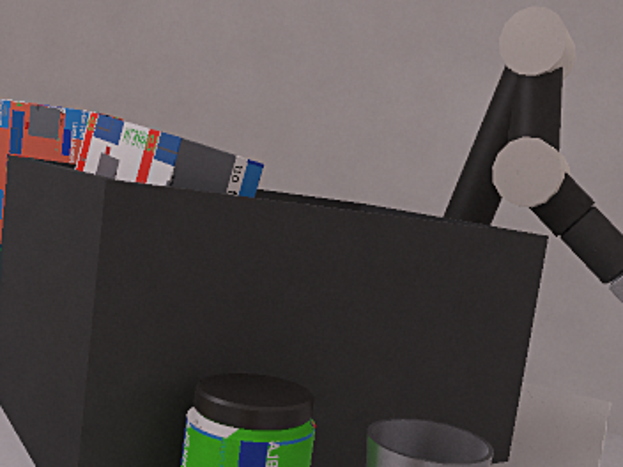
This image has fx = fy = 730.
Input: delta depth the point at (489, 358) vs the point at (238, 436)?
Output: 21 centimetres
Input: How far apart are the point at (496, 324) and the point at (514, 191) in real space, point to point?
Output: 19 centimetres
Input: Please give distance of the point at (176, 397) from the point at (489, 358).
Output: 29 centimetres
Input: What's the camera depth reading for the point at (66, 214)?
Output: 52 centimetres
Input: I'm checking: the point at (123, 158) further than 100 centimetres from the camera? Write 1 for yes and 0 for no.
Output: 0
